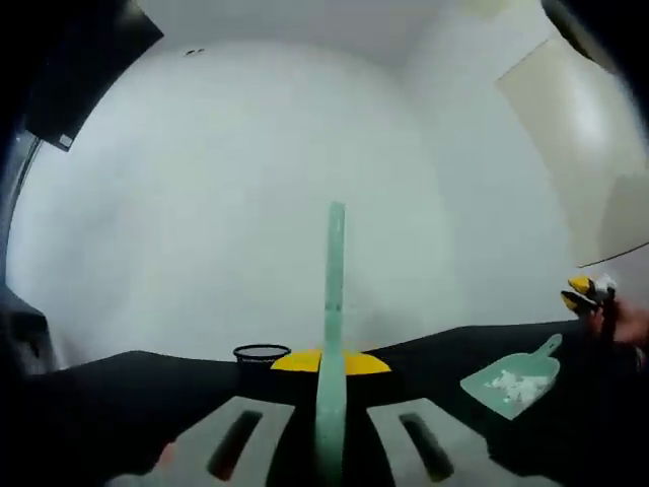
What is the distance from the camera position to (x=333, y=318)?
0.341ft

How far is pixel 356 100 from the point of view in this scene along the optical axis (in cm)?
82.7

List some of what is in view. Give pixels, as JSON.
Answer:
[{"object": "dark worktop", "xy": [122, 395]}, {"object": "small black round cup", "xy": [262, 356]}, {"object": "green dustpan", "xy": [511, 379]}, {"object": "broom handle", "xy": [333, 304]}]

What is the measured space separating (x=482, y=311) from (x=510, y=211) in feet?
1.286

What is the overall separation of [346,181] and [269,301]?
460 millimetres

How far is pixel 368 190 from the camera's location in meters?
0.724

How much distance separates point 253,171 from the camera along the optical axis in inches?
23.98

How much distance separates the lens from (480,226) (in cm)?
68.0

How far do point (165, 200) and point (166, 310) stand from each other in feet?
1.085

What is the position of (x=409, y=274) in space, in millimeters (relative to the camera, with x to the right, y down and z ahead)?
(270, 85, 704)

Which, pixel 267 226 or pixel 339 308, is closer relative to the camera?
pixel 339 308

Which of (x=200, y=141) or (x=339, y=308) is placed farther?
(x=200, y=141)

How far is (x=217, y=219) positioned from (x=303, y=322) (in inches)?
14.94

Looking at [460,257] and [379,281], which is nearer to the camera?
[379,281]

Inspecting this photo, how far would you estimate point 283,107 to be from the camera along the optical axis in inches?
27.49

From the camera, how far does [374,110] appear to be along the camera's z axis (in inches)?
33.43

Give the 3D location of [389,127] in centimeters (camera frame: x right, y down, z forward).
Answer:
(27.2, -56.5, 84.7)

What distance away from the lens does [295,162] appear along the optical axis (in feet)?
2.169
